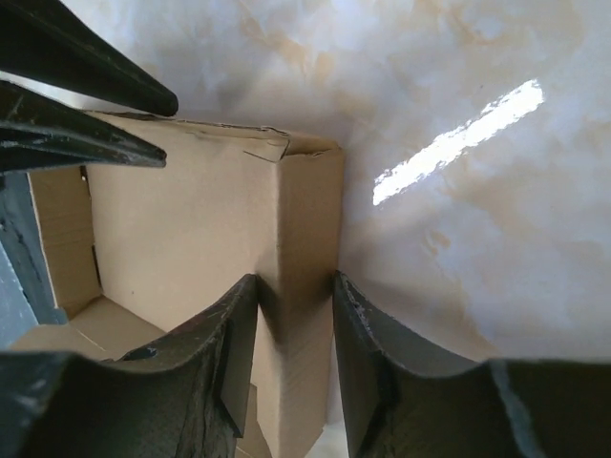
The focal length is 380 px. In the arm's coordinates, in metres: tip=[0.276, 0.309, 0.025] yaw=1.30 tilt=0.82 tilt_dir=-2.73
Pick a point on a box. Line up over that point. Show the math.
Box: pixel (241, 217)
Where the gripper would land: (296, 282)
Offset right in the image: about -0.037 m
Offset up in the image: about 0.020 m
Image right, in the arm's axes = (cos(yaw), sin(yaw)) = (cos(1.30), sin(1.30)) = (0.267, 0.964)
Image up, in the arm's axes = (-sin(yaw), cos(yaw)) = (-0.964, 0.267)
Move = offset right * image right + offset up * image up = -0.037 * (0.267, 0.964) + 0.020 * (-0.964, 0.267) = (-0.029, -0.030) m
New position = tip + move = (0.276, 0.309) + (-0.029, -0.030) = (0.247, 0.279) m
Length of the move = sqrt((-0.029)^2 + (-0.030)^2) = 0.042 m
Lined up before the move (within 0.02 m)? 0.042 >= 0.02, so no
